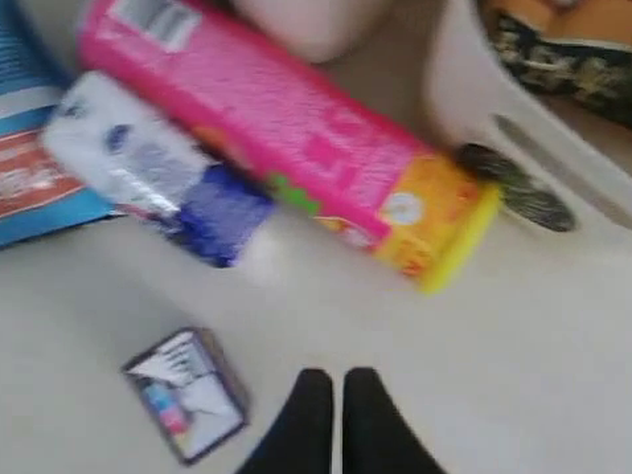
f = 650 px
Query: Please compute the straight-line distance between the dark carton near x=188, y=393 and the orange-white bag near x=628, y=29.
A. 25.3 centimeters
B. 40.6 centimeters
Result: A. 25.3 centimeters
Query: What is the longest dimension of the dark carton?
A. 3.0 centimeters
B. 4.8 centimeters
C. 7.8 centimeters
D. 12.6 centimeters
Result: B. 4.8 centimeters
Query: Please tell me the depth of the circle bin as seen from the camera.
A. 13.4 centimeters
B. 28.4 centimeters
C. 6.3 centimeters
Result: B. 28.4 centimeters
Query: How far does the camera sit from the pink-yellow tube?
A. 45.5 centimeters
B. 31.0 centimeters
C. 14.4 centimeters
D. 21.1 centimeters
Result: B. 31.0 centimeters
